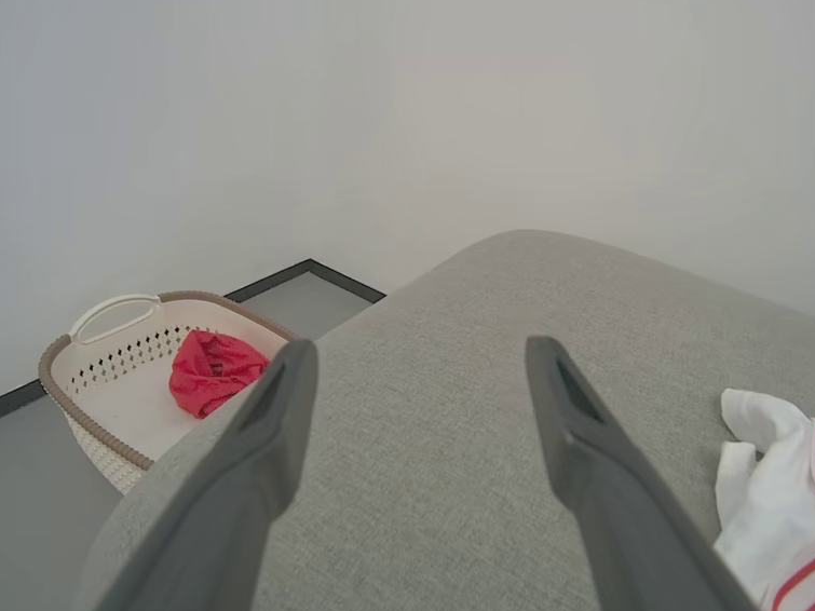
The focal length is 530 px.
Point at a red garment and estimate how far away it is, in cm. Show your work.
Position in the image: (217, 365)
Endpoints: (186, 411), (235, 338)
Span in pixels = √((235 - 186)² + (411 - 338)²) = 88 px
Actual span ≈ 11.6 cm
Distance from the camera = focal length · actual span / span in pixels = 530 · 11.6 / 88 = 69.9 cm
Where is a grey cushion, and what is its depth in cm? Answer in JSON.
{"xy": [423, 573], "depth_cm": 23.0}
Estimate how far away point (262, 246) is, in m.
1.022
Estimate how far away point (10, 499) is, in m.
0.617
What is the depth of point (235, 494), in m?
0.072
